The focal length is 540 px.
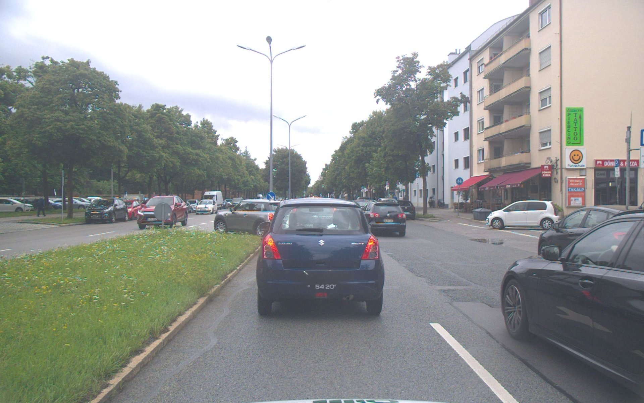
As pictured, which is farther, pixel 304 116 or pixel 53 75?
pixel 304 116

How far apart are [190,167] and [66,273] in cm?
5573

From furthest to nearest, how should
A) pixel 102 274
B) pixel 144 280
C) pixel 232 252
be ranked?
pixel 232 252
pixel 102 274
pixel 144 280

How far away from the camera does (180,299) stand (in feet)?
22.4

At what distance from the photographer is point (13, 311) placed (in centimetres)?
597

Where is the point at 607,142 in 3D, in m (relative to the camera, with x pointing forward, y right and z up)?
(35.76, 18.52, 3.51)

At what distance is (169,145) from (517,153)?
34.4 m

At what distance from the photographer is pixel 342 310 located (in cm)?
732

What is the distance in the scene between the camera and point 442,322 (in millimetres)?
6709

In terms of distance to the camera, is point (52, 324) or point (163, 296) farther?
point (163, 296)

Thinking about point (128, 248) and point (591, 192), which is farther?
point (591, 192)

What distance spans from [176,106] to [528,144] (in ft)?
132

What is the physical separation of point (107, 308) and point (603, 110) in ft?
121

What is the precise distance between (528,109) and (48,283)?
42.8 metres

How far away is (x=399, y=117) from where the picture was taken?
41298 millimetres

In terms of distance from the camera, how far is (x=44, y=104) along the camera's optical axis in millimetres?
37301

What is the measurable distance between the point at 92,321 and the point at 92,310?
565 mm

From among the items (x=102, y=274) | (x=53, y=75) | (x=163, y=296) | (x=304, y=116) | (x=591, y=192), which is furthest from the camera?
(x=304, y=116)

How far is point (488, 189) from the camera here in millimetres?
50083

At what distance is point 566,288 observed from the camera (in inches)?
194

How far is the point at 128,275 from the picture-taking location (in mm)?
8983

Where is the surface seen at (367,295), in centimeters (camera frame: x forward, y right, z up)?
(671, 49, -115)

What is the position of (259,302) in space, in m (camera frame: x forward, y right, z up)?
(7.52, -0.94, -1.38)
